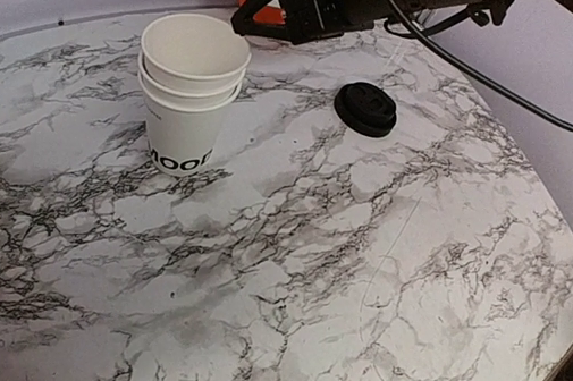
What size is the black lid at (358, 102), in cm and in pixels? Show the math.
True span ≈ 8.7 cm
Endpoints: (339, 90), (393, 126)
Apparent span = √((393 − 339)² + (126 − 90)²) = 65 px
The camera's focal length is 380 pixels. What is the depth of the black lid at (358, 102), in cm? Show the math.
Distance = focal length × true span ÷ apparent span = 380 × 8.7 ÷ 65 = 50.9 cm
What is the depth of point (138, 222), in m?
0.343
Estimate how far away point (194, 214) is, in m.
0.364
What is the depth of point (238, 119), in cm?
43.7
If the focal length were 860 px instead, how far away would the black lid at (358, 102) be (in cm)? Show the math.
Distance = focal length × true span ÷ apparent span = 860 × 8.7 ÷ 65 = 115.1 cm
